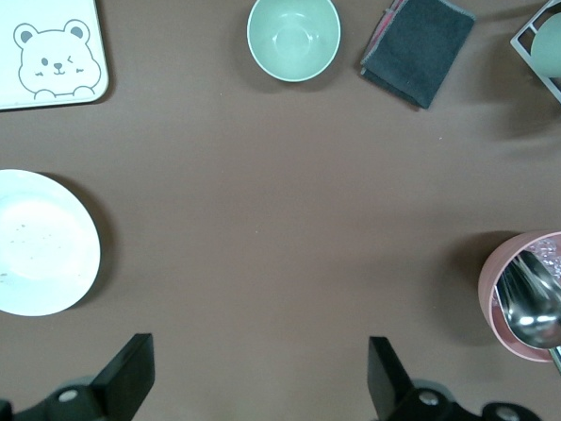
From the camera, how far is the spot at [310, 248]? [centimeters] Estimated at 57.9 centimeters.
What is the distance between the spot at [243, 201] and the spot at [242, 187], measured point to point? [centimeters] Approximately 2.2 centimeters.
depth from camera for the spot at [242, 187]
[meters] Depth: 0.559 meters.
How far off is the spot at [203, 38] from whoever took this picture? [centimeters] Estimated at 51.6 centimeters.
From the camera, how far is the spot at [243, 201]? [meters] Maybe 0.563 meters.
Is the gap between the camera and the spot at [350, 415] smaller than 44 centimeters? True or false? false
